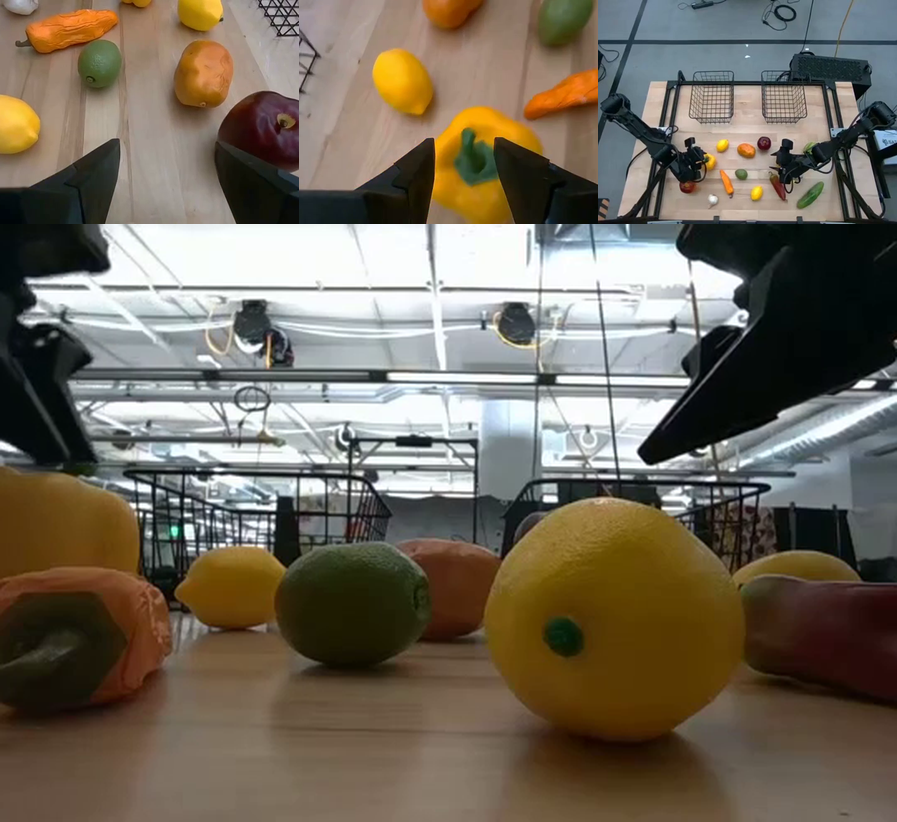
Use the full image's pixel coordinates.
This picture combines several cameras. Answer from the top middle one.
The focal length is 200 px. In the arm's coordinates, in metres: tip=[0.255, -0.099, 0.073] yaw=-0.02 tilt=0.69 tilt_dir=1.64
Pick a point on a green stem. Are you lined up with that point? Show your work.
Green stem: pixel (483, 158)
Where the gripper would land if lowered straight down: (463, 152)
Offset right in the image ≈ 0.012 m
Offset up in the image ≈ -0.004 m
Image right, in the arm's axes = (cos(yaw), sin(yaw)) = (cos(-0.02), sin(-0.02)) = (1.000, -0.020)
Image up, in the arm's axes = (-sin(yaw), cos(yaw)) = (0.020, 1.000)
Move = offset right · image right + offset up · image up = 0.012 · (1.000, -0.020) + (-0.004) · (0.020, 1.000) = (0.012, -0.004) m
Goal = tip + move = (0.255, -0.099) + (0.012, -0.004) = (0.267, -0.103) m
Distance to move = √(0.012² + (-0.004)²) = 0.013 m
Lined up (within 0.02 m)? 0.013 < 0.02, so yes
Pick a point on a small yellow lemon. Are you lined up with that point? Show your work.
Small yellow lemon: pixel (402, 81)
Where the gripper would land if lowered straight down: (463, 152)
Offset right in the image ≈ -0.049 m
Offset up in the image ≈ 0.065 m
Image right, in the arm's axes = (cos(yaw), sin(yaw)) = (cos(-0.02), sin(-0.02)) = (1.000, -0.020)
Image up, in the arm's axes = (-sin(yaw), cos(yaw)) = (0.020, 1.000)
Move = offset right · image right + offset up · image up = -0.049 · (1.000, -0.020) + 0.065 · (0.020, 1.000) = (-0.048, 0.066) m
Goal = tip + move = (0.255, -0.099) + (-0.048, 0.066) = (0.207, -0.033) m
Distance to move = √((-0.048)² + 0.066²) = 0.082 m
Lined up (within 0.02 m)? 0.082 ≥ 0.02, so no
